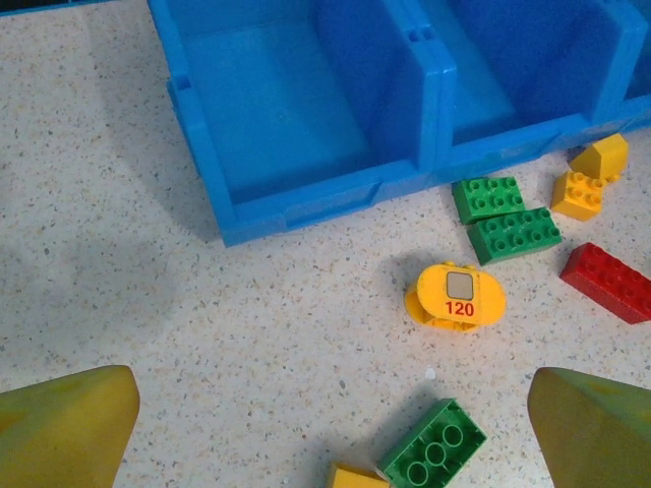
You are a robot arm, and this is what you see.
Compute the depth of the point at x=585, y=353 in camera coordinates. [cm] A rough figure will do. Answer in a sentence.
Answer: The point at x=585, y=353 lies at roughly 30 cm from the camera.
Find the distance between the point at x=585, y=353 and the point at x=45, y=190. [cm] A rough figure will do. Answer in a sentence.
Answer: A string stretched from the point at x=585, y=353 to the point at x=45, y=190 would measure 43 cm.
Give the depth of the point at x=45, y=190 relative to the camera. [cm] A rough figure will do. Answer in a sentence.
Answer: In camera coordinates, the point at x=45, y=190 has a depth of 30 cm.
What's the range from the camera to the point at x=191, y=329? [cm] A rough figure will do. Answer in a sentence.
Answer: Relative to the camera, the point at x=191, y=329 sits at a depth of 28 cm.
Give me the range from the camera to the point at x=232, y=79. [cm] A rough figure will do. Answer in a sentence.
Answer: Relative to the camera, the point at x=232, y=79 sits at a depth of 35 cm.
Along the viewing direction, how far away is the point at x=71, y=269? [cm] A rough figure will do. Answer in a sentence.
Answer: The point at x=71, y=269 is at a depth of 28 cm.
Find the depth of the point at x=524, y=24. [cm] A rough figure will do. Answer in a sentence.
Answer: The point at x=524, y=24 lies at roughly 34 cm from the camera.
Can you estimate how far the point at x=191, y=329 is from the point at x=71, y=269? [cm] A rough figure will do. Answer in a sentence.
Answer: The straight-line distance between the point at x=71, y=269 and the point at x=191, y=329 is 10 cm.
